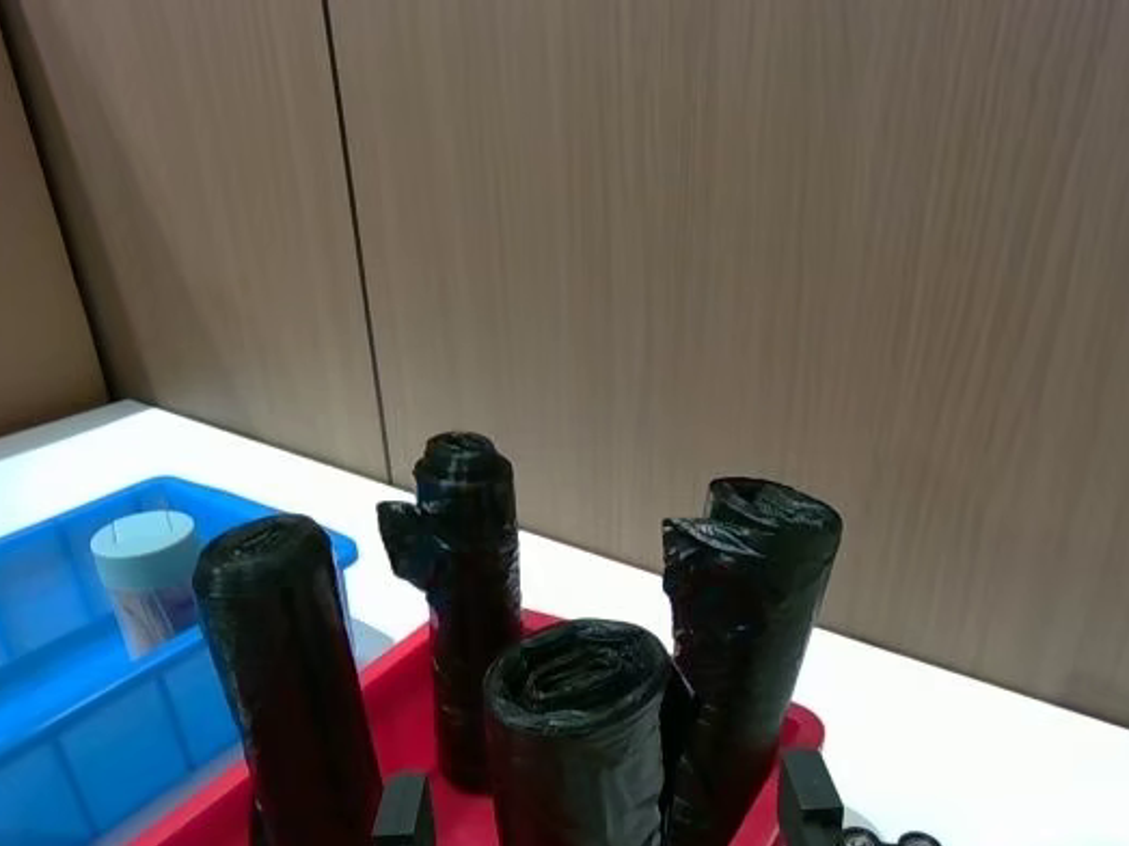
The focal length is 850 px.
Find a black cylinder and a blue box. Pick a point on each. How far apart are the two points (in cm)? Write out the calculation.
Black cylinder: at (577, 696), depth: about 20.0 cm
Blue box: at (39, 734), depth: about 32.4 cm
Difference across the image: about 21.2 cm
Depth difference = 32.4 - 20.0 = 12.4 cm
Total distance = sqrt(difference across the image^2 + depth difference^2) = sqrt(21.2^2 + 12.4^2) = 24.6 cm
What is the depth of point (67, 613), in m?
0.49
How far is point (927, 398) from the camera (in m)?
0.42
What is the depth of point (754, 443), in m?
0.48
